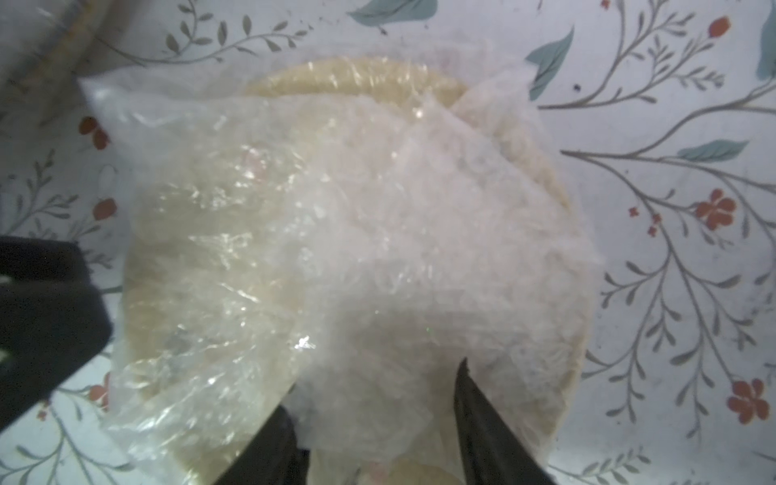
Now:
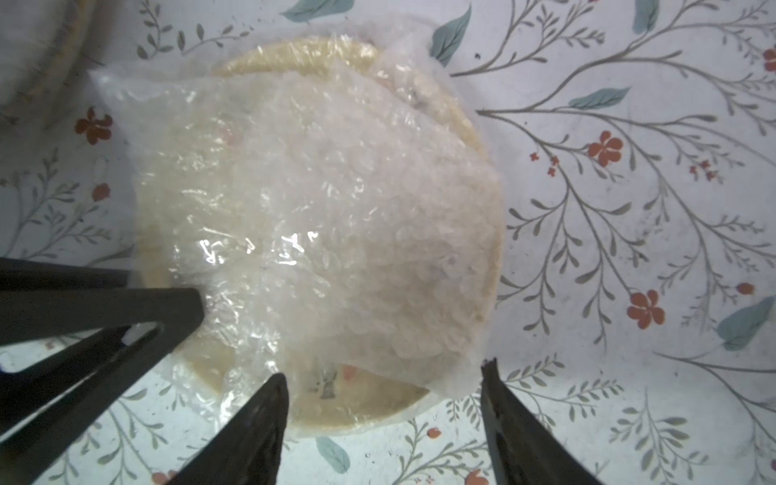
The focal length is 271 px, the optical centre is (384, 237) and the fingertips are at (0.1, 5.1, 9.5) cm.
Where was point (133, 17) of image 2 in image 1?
[165, 1]
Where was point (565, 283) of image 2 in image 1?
[658, 363]
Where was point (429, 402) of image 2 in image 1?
out of view
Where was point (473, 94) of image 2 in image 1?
[568, 132]
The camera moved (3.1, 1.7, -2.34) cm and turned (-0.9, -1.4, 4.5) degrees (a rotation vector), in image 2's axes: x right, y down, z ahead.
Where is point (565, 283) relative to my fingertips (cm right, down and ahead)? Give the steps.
Match in image 1: (658, 363)
Lens distortion: small
Corrected for the turn = (658, 363) rotated by (0.9, 1.4, -4.5) degrees = (679, 339)
Shift in x = 679 - 565 = 114 px
Pixels from centre = 679 - 384 = 295 px
Depth = (focal length × move right - pixels from centre × move ahead) / shift = (271 × 3.1 - 295 × (-2.34)) / 114 = (840.1 - (-690.3)) / 114 = 1530.4 / 114 = 13.4 cm
Right of the camera ≈ 8.9 cm
Down from the camera ≈ 2.1 cm
From the fingertips = (right, down, depth) - fingertips = (8.9, 2.1, 13.4) - (0.1, 5.1, 9.5) = (8.8, -3.0, 3.9) cm
Would the fingertips close on that exact spot? no
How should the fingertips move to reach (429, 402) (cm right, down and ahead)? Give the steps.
Match in image 1: out of view, so can't triangulate
Depth by eye ≈ 12.6 cm
Right of the camera ≈ 2.1 cm
Down from the camera ≈ 7.1 cm
From the fingertips = (right, down, depth) - fingertips = (2.1, 7.1, 12.6) - (0.1, 5.1, 9.5) = (2.0, 2.0, 3.1) cm
Would the fingertips close on that exact spot? no
